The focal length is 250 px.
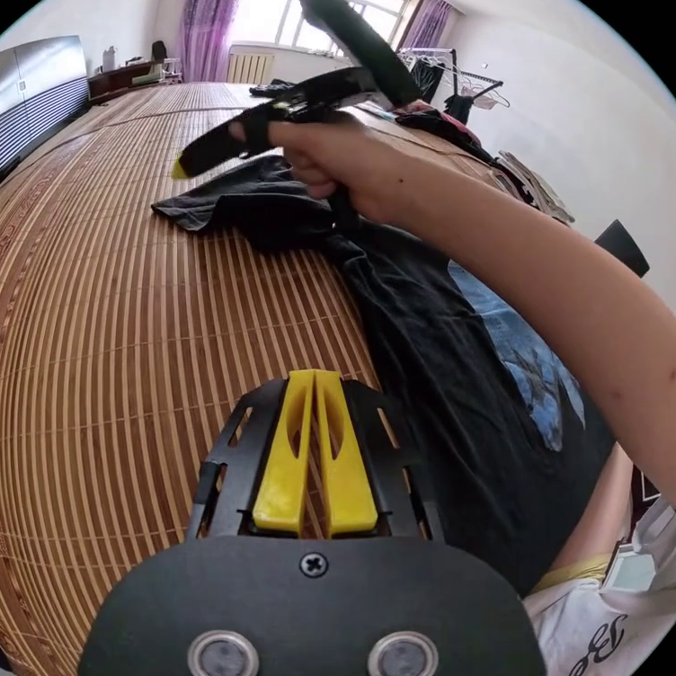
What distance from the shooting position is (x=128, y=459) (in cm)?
12.6

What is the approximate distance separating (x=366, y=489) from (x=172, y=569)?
5.7 centimetres

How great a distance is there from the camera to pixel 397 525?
0.182 ft

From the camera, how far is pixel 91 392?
0.136 m

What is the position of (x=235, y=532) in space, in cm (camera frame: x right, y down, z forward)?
(-2.6, 4.9, 4.9)

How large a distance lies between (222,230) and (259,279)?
0.291 feet

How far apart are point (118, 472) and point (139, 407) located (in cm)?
5.2

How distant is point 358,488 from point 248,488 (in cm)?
3.3

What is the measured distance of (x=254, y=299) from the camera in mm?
233

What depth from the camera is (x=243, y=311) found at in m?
0.222

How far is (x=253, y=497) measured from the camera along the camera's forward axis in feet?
0.194

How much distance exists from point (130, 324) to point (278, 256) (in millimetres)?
168

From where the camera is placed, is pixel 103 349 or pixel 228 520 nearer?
pixel 228 520

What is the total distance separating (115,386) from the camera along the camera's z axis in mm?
146

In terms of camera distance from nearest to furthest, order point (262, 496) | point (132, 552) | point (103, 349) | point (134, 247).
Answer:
point (262, 496) → point (132, 552) → point (103, 349) → point (134, 247)

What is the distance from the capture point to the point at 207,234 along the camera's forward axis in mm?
258

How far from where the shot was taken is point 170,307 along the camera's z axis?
0.196 metres

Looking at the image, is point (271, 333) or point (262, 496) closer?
point (262, 496)

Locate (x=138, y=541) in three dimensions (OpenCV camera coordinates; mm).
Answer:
(-135, 135, 99)

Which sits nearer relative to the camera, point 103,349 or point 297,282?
point 103,349

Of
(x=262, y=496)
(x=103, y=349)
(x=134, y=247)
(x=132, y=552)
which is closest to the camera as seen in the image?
(x=262, y=496)

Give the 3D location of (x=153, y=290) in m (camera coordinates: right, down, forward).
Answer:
(-0.171, -0.050, 0.198)

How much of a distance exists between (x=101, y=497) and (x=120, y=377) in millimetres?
95
